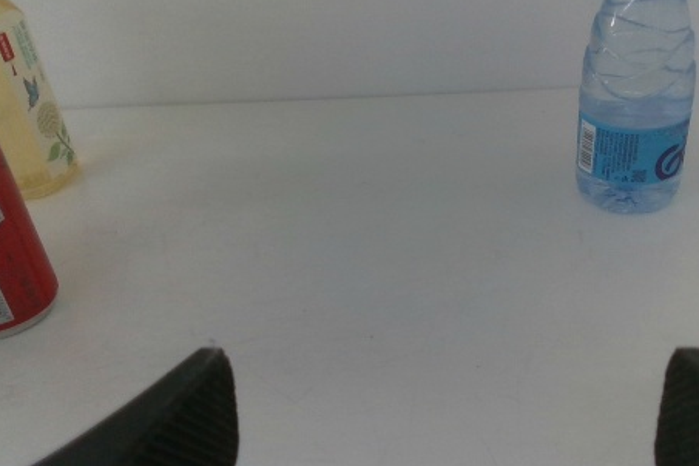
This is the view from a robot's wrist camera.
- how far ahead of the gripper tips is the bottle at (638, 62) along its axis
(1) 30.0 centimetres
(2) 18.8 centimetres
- 1
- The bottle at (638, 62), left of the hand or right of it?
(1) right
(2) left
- 1
